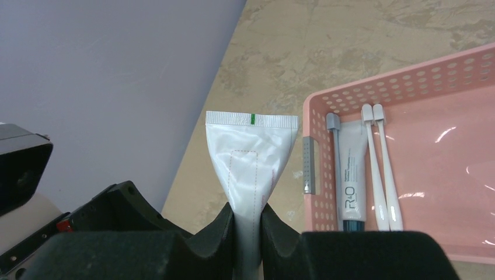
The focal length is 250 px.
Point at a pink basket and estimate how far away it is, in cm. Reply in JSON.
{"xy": [435, 96], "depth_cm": 34.2}
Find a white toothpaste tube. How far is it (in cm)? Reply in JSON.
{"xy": [353, 137], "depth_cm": 38.5}
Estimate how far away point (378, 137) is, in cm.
37.1
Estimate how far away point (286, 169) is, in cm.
45.6
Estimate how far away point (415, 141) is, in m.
0.343
